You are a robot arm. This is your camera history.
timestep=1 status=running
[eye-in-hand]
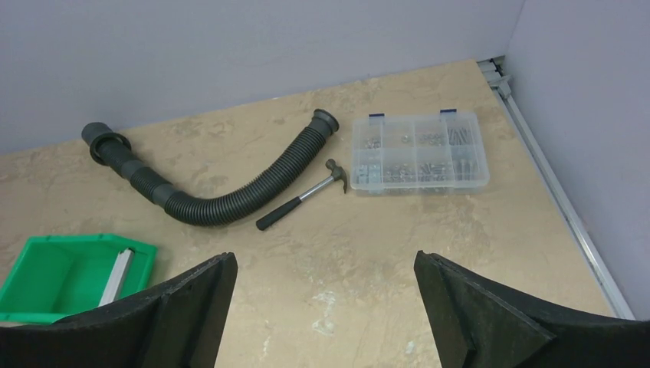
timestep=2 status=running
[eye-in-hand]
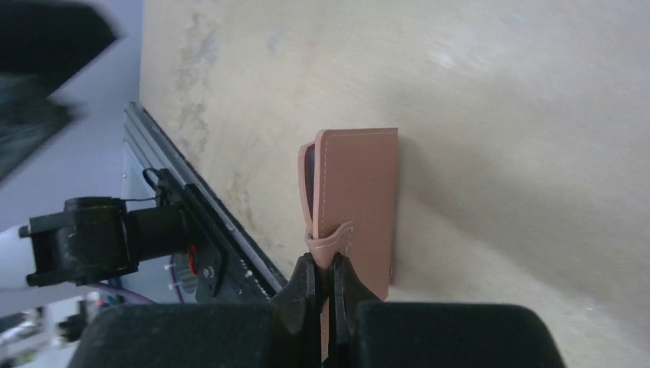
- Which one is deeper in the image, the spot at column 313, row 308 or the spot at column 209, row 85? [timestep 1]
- The spot at column 209, row 85
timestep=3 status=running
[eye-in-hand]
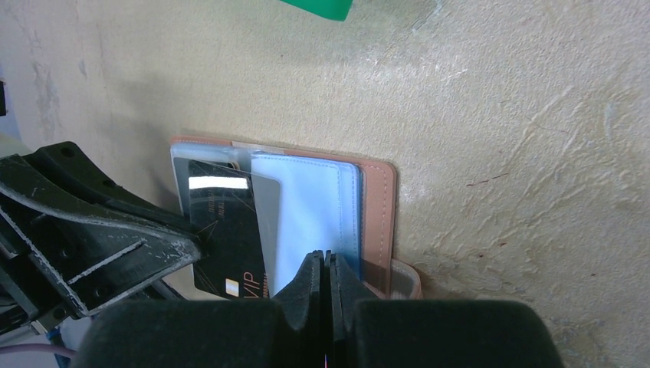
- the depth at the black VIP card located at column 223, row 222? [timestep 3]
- 19.0 cm
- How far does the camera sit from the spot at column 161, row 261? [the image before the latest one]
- 52.2 cm
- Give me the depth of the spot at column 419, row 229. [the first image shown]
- 49.4 cm
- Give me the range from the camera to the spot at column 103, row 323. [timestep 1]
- 6.5 cm
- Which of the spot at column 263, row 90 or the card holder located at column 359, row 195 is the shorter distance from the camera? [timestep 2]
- The card holder located at column 359, row 195
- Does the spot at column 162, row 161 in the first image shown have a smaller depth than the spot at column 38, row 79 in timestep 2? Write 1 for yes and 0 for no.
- 0
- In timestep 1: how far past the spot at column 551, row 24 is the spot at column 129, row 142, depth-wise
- 18.8 cm
